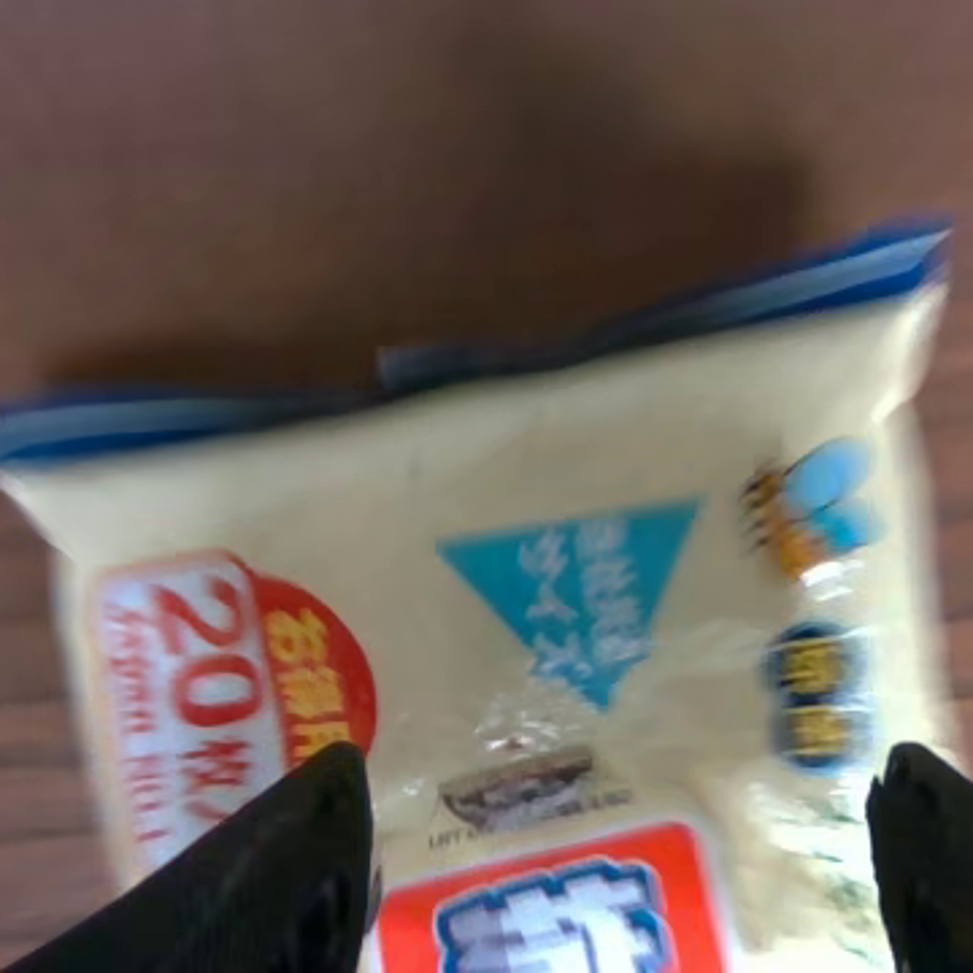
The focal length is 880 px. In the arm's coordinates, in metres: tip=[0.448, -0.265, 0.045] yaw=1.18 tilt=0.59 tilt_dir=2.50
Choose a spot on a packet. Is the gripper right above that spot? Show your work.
Packet: pixel (544, 568)
Where the gripper would land: (589, 775)
Gap right in the image ≈ -0.006 m
Gap up in the image ≈ 0.025 m
Image right, in the arm's axes = (cos(yaw), sin(yaw)) = (cos(1.18), sin(1.18)) = (0.381, 0.925)
Image up, in the arm's axes = (-sin(yaw), cos(yaw)) = (-0.925, 0.381)
Move = gap right · image right + gap up · image up = -0.006 · (0.381, 0.925) + 0.025 · (-0.925, 0.381) = (-0.025, 0.004) m
Goal = tip + move = (0.448, -0.265) + (-0.025, 0.004) = (0.423, -0.261) m
Distance to move = √((-0.025)² + 0.004²) = 0.025 m
Lined up (within 0.02 m)? 0.025 ≥ 0.02, so no
